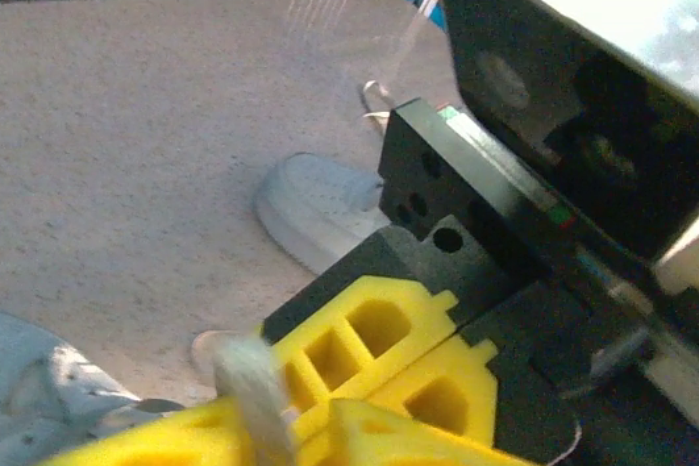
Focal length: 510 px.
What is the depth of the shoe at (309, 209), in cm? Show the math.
Actual size ~ 8.7 cm
Endpoints: (273, 237), (363, 171)
Size in the image = sqrt((363 - 273)**2 + (237 - 171)**2) = 112 px
Distance from the camera = focal length * actual size / size in the image = 510 * 8.7 / 112 = 39.6 cm
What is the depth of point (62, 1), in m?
0.516
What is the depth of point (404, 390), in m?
0.094
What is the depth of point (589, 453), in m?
0.112
